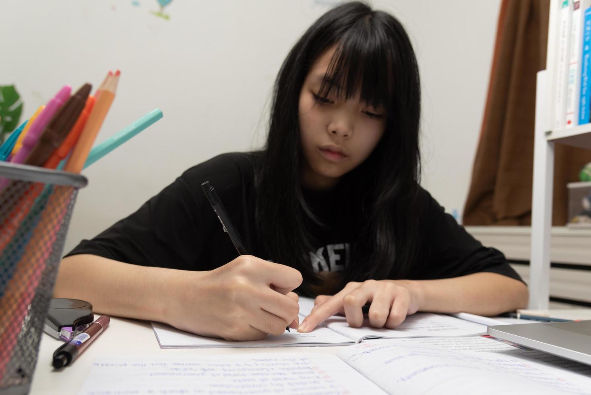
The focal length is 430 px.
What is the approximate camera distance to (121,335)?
455mm

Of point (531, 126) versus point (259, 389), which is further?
point (531, 126)

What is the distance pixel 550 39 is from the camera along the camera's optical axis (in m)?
0.89

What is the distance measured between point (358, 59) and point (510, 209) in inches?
45.4

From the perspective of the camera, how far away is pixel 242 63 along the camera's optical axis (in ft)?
4.84

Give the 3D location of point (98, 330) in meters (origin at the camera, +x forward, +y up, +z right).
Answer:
(0.44, -0.13, -0.20)

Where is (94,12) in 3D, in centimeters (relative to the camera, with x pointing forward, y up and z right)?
(128, 54, -59)

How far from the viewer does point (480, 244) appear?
0.95 m

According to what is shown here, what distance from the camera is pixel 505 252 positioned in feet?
5.03

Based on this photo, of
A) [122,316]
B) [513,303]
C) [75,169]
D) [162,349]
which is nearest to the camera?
[75,169]

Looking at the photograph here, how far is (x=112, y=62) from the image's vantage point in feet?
4.27

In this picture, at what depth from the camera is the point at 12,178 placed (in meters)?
0.24

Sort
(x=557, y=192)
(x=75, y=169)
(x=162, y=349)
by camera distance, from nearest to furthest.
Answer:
(x=75, y=169)
(x=162, y=349)
(x=557, y=192)

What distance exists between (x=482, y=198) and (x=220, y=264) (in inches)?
50.2

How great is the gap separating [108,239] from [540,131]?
86 centimetres

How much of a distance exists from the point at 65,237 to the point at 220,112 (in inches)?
47.7

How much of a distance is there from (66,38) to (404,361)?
1305mm

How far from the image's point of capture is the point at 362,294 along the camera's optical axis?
56 centimetres

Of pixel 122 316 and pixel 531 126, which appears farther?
pixel 531 126

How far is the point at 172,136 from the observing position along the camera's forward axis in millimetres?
1379

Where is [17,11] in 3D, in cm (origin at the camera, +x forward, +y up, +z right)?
(121, 52, -77)

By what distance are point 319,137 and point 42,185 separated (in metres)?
0.61
